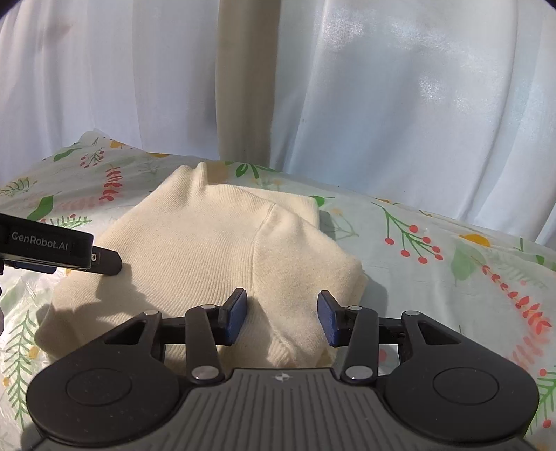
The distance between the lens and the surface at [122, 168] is 0.404 m.
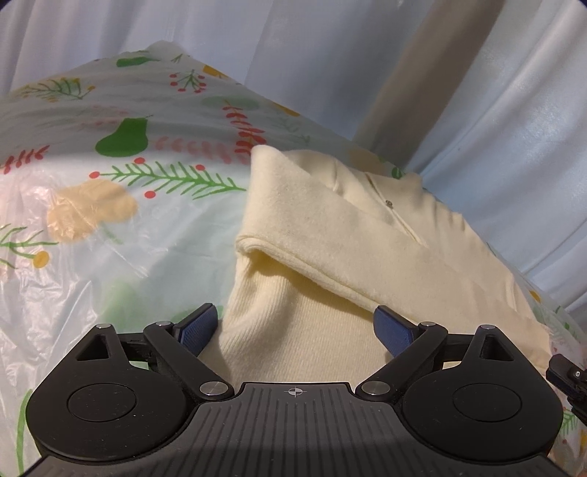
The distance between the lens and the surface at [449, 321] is 0.205 m.
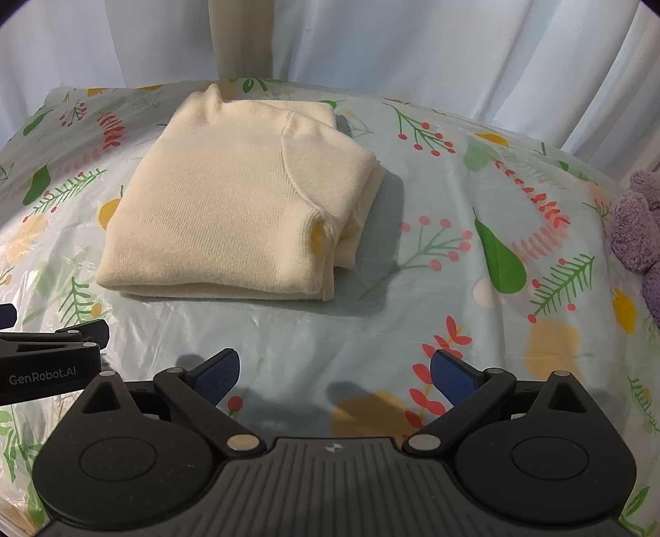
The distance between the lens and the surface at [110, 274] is 0.190 m.
